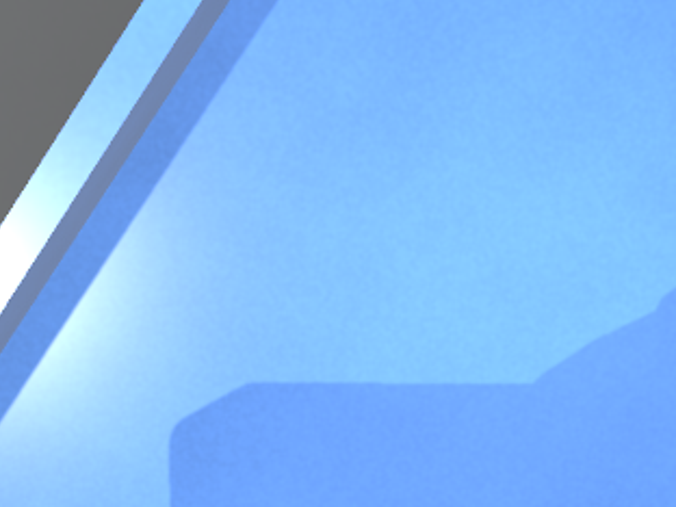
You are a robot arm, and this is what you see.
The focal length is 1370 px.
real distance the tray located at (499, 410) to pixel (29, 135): 2.5 inches
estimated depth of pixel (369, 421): 6.3 inches
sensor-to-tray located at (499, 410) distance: 6.3 inches
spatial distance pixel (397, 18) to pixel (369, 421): 1.8 inches
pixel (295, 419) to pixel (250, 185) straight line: 1.1 inches
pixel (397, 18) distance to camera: 6.0 inches
